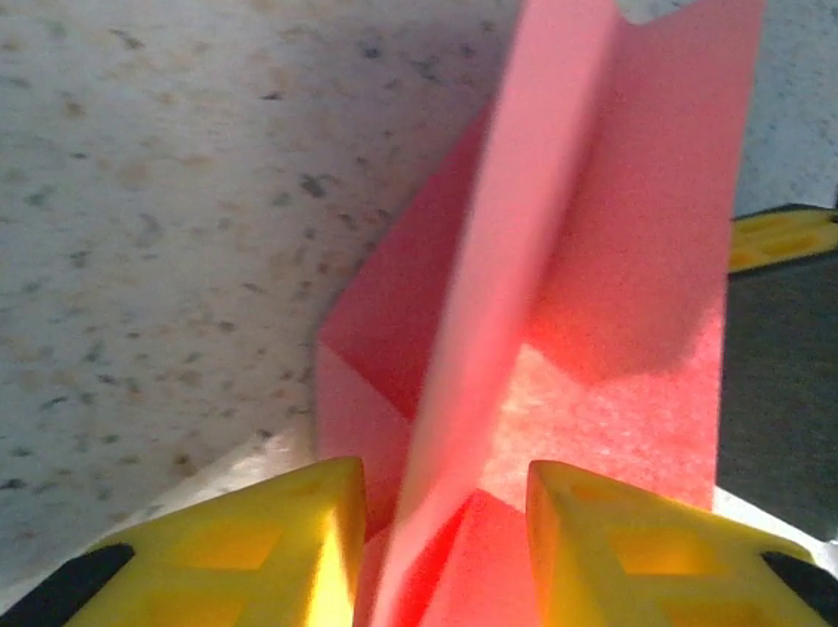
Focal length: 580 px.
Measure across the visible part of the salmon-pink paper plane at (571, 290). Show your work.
True size ≈ 6.5 cm
Opposite edges: (363, 268), (722, 306)
Size in pixels = √((722 − 363)² + (306 − 268)²) = 361 px
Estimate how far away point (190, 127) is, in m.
0.09
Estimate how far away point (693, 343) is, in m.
0.10
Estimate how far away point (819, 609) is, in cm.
5.4
